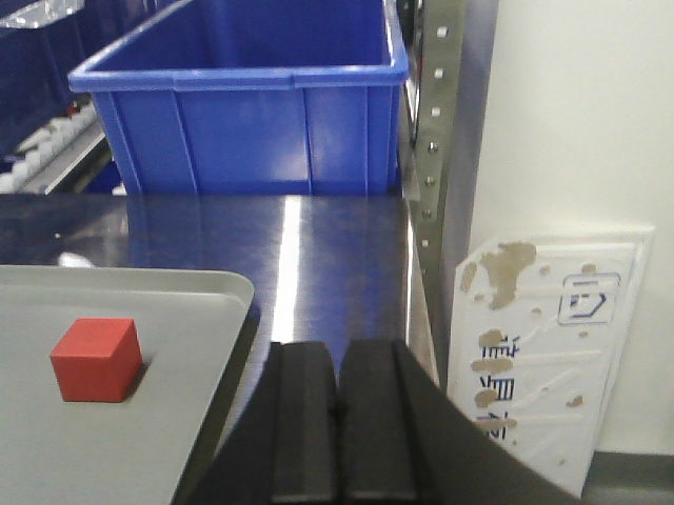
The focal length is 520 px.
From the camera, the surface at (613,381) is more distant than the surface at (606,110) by 8.9 inches.
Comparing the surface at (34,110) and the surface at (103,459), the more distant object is the surface at (34,110).
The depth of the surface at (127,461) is 11.2 inches.
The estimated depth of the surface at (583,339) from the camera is 35.7 inches.
